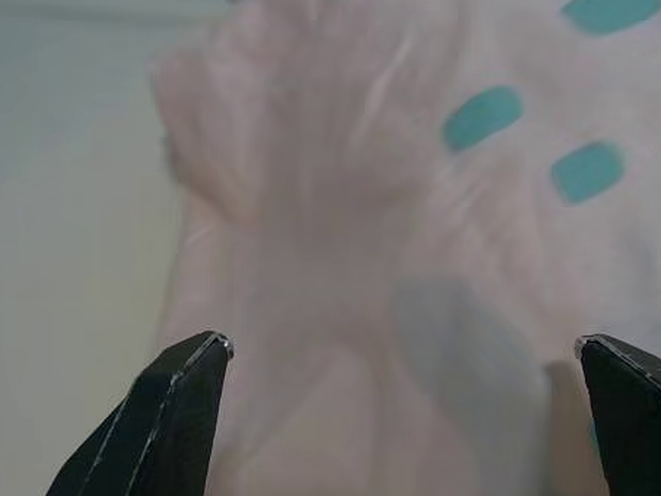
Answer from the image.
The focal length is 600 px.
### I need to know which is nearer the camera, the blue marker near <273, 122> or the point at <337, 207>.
I'd need a view that shows the blue marker, and this one doesn't.

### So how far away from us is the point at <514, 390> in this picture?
about 121 millimeters

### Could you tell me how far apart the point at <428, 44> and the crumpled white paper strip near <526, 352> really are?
I can't see the crumpled white paper strip here.

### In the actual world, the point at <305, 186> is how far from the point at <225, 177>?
about 74 millimeters

